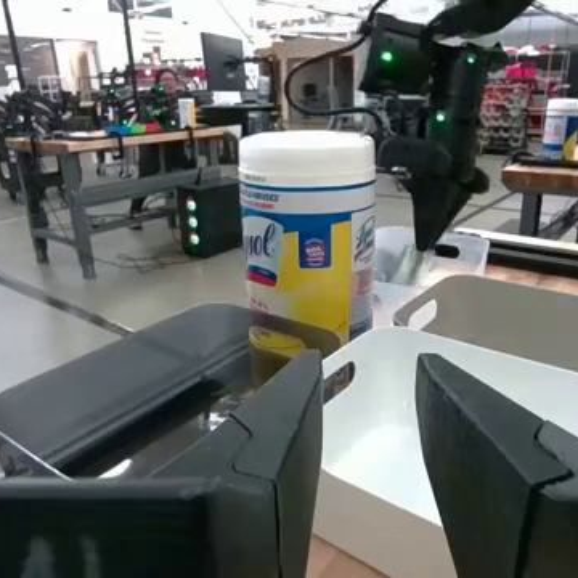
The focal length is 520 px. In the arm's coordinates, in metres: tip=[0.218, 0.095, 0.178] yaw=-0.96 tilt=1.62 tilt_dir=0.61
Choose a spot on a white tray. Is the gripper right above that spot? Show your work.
White tray: at (378, 519)
Spot straight below the gripper: below the image
Offset right in the image ≈ 0.015 m
Offset up in the image ≈ 0.119 m
Image right, in the arm's axes = (cos(yaw), sin(yaw)) = (cos(-0.96), sin(-0.96)) = (0.574, -0.819)
Image up, in the arm's axes = (-sin(yaw), cos(yaw)) = (0.819, 0.574)
Move = offset right × image right + offset up × image up = 0.015 × (0.574, -0.819) + 0.119 × (0.819, 0.574) = (0.106, 0.056) m
New position = tip + move = (0.218, 0.095) + (0.106, 0.056) = (0.324, 0.151) m
Distance to move = √(0.106² + 0.056²) = 0.120 m
Lined up (within 0.02 m)? 0.120 ≥ 0.02, so no
